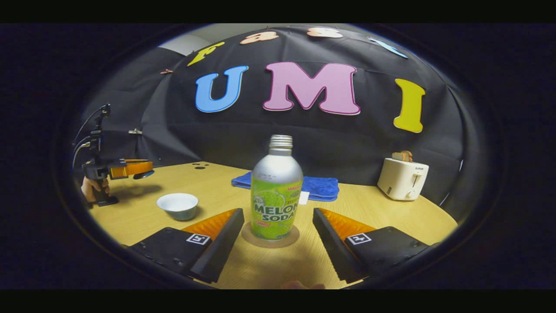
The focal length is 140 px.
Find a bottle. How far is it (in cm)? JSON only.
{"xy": [276, 191], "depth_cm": 14.4}
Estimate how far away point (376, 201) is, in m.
0.322
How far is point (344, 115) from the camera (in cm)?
42.0
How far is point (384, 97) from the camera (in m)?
0.348
